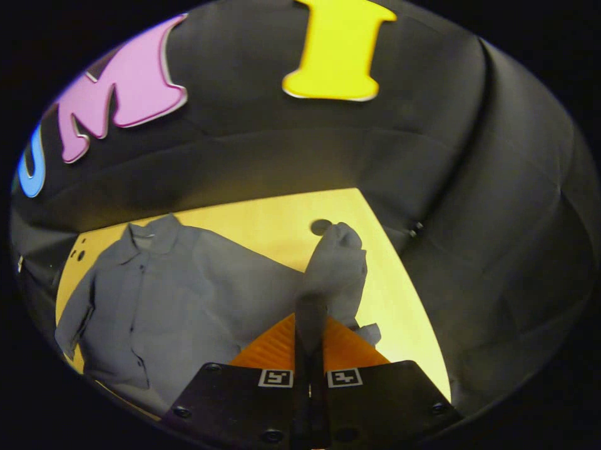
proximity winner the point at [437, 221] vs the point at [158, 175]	the point at [158, 175]
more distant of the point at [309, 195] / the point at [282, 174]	the point at [309, 195]
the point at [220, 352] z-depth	243 millimetres
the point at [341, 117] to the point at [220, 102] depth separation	69 millimetres
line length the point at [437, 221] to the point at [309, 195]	387 millimetres
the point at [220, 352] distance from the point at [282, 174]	430 millimetres
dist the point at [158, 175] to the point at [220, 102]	237 millimetres
